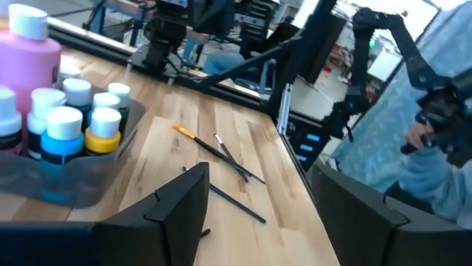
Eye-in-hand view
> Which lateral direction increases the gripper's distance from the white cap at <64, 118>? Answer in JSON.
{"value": "right"}
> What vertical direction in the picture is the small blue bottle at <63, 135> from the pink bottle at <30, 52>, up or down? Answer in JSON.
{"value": "down"}
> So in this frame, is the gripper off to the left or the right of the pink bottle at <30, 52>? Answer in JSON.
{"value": "right"}
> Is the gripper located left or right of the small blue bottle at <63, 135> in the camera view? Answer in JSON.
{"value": "right"}
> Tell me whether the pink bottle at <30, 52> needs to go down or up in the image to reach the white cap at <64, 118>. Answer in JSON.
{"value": "down"}
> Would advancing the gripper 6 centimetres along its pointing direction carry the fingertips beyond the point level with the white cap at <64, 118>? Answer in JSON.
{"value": false}
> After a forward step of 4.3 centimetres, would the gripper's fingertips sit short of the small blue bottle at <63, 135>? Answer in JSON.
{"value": true}
